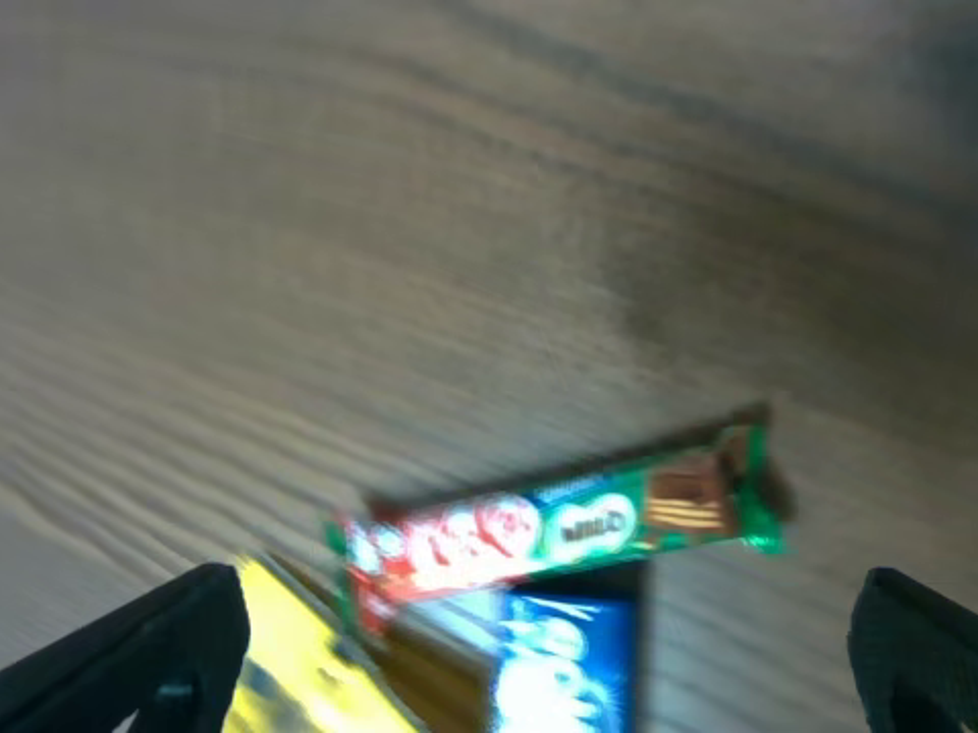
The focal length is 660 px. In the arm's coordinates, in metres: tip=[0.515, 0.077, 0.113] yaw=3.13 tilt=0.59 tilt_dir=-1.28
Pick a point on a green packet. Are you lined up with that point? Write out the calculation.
Green packet: pixel (667, 501)
Going straight down, the gripper lands at: (606, 518)
Error right in the image ≈ 0.018 m
Error up in the image ≈ 0.005 m
Image right, in the arm's axes = (cos(yaw), sin(yaw)) = (cos(3.13), sin(3.13)) = (-1.000, 0.012)
Image up, in the arm's axes = (-sin(yaw), cos(yaw)) = (-0.012, -1.000)
Move = error right × image right + error up × image up = 0.018 × (-1.000, 0.012) + 0.005 × (-0.012, -1.000) = (-0.018, -0.005) m
New position = tip + move = (0.515, 0.077) + (-0.018, -0.005) = (0.497, 0.072) m
Distance to move = √((-0.018)² + (-0.005)²) = 0.019 m
Lined up (within 0.02 m)? 0.019 < 0.02, so yes
